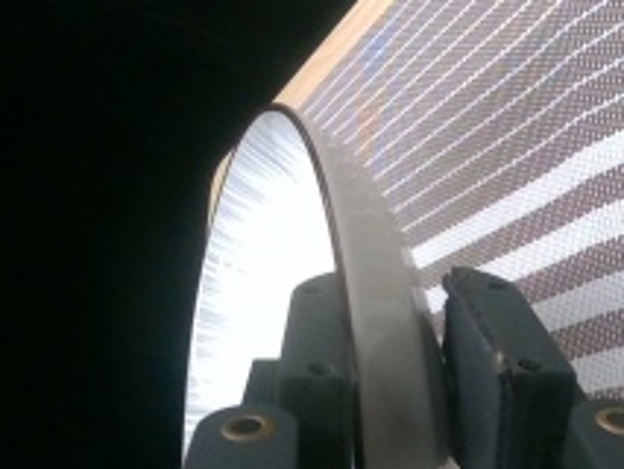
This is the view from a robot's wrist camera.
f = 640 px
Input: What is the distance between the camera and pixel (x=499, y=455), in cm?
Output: 7.2 centimeters
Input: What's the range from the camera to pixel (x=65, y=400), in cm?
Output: 116.2 centimeters
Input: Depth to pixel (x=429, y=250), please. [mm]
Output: 282 millimeters
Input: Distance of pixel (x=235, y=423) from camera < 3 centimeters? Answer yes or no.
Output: no
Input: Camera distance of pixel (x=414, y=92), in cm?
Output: 32.0 centimeters
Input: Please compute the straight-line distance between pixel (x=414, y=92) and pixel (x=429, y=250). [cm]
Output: 8.7 centimeters
